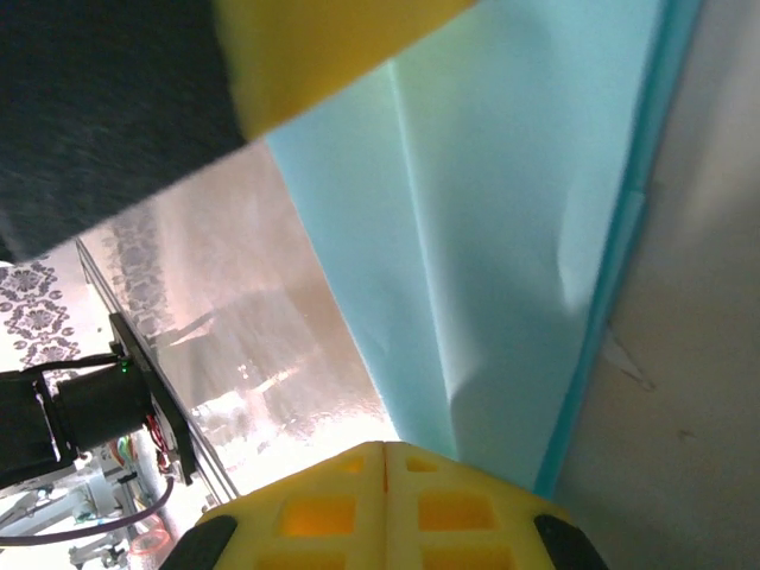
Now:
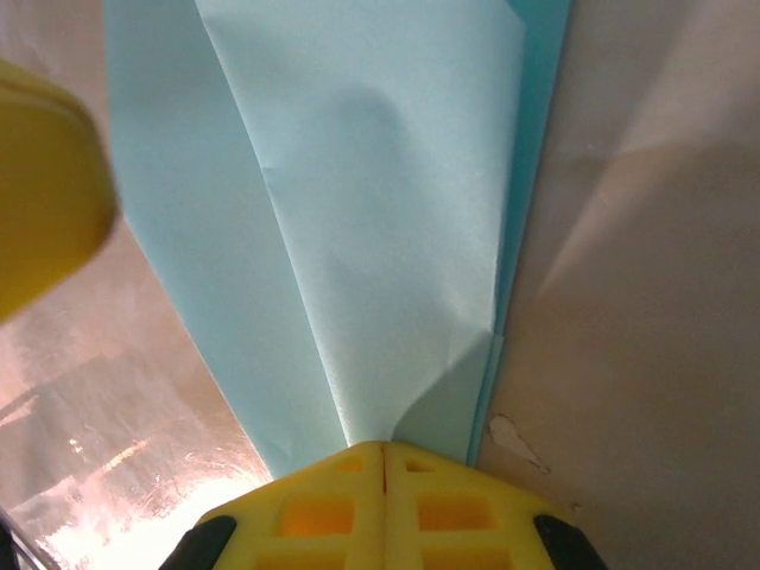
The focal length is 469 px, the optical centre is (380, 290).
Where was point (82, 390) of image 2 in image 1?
[236, 311]
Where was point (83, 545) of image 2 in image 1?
[241, 450]
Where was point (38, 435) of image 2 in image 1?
[209, 352]
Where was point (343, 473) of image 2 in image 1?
on the gripper
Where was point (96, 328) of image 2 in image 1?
[244, 253]
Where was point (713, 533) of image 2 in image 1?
out of view
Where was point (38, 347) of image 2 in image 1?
[207, 274]
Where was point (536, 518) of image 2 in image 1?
on the gripper
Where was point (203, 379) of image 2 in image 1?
[321, 295]
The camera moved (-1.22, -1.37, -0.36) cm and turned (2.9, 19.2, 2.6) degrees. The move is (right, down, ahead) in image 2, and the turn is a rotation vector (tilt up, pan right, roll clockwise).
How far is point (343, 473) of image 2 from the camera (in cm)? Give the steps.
Same point in image 1: it moves with the camera, so can't triangulate
Estimated depth ≈ 7.8 cm
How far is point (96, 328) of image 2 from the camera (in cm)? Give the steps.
Same point in image 1: (244, 253)
Lens distortion: small
Corrected for the turn = (244, 253) rotated by (-2.9, -19.2, -2.6) degrees = (46, 284)
Parallax in x = 46 - 96 = -50 px
Pixels from centre = 46 - 380 = -334 px
Depth = (focal length × move right - pixels from centre × move ahead) / parallax = (469 × (-1.22) - (-334) × (-0.36)) / (-50) = (-572.18 - 120.24) / (-50) = -692.42 / (-50) = 13.8 cm
